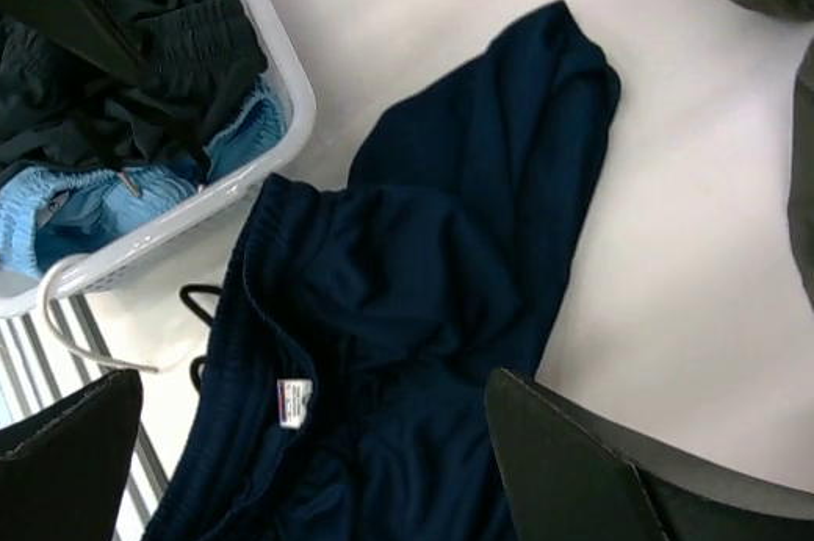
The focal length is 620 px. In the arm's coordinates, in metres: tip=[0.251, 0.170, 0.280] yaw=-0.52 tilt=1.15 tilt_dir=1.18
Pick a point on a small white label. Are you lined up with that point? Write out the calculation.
Small white label: pixel (293, 390)
Going straight down, the gripper lands at: (430, 433)
Error right in the picture ≈ -0.088 m
Error up in the picture ≈ 0.031 m
Picture right, in the arm's axes = (cos(yaw), sin(yaw)) = (cos(-0.52), sin(-0.52)) = (0.868, -0.497)
Picture up, in the arm's axes = (-sin(yaw), cos(yaw)) = (0.497, 0.868)
Move = error right * picture right + error up * picture up = -0.088 * (0.868, -0.497) + 0.031 * (0.497, 0.868) = (-0.061, 0.071) m
Target = tip + move = (0.251, 0.170) + (-0.061, 0.071) = (0.190, 0.241) m
Distance to move = sqrt((-0.061)^2 + 0.071^2) = 0.094 m
Lined up (within 0.02 m)? 0.094 >= 0.02, so no
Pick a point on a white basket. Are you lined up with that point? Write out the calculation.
White basket: pixel (2, 293)
Going straight down, the gripper lands at: (430, 433)
Error right in the picture ≈ -0.267 m
Error up in the picture ≈ 0.094 m
Picture right, in the arm's axes = (cos(yaw), sin(yaw)) = (cos(-0.52), sin(-0.52)) = (0.868, -0.497)
Picture up, in the arm's axes = (-sin(yaw), cos(yaw)) = (0.497, 0.868)
Move = error right * picture right + error up * picture up = -0.267 * (0.868, -0.497) + 0.094 * (0.497, 0.868) = (-0.185, 0.214) m
Target = tip + move = (0.251, 0.170) + (-0.185, 0.214) = (0.066, 0.384) m
Distance to move = sqrt((-0.185)^2 + 0.214^2) = 0.283 m
Lined up (within 0.02 m)? 0.283 >= 0.02, so no
